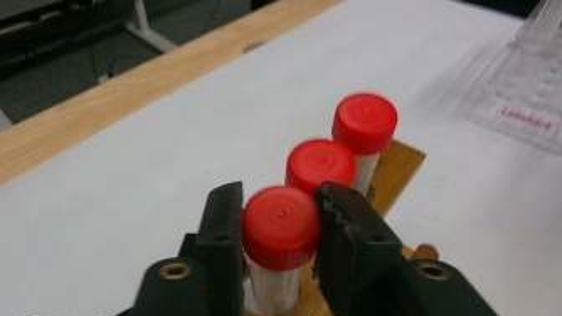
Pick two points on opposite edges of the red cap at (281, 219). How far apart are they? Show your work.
Physical size ≈ 2.0 cm
Edges: (281, 187), (281, 269)
Size in the image = 269 - 187 = 82 px
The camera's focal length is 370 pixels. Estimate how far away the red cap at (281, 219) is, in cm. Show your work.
Distance from the camera = focal length · physical size / size in the image = 370 · 2.0 / 82 = 9.0 cm
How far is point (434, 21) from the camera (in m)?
0.46
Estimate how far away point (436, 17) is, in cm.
46.1
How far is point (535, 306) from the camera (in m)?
0.21
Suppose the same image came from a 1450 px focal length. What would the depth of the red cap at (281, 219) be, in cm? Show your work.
Distance from the camera = focal length · physical size / size in the image = 1450 · 2.0 / 82 = 35.4 cm
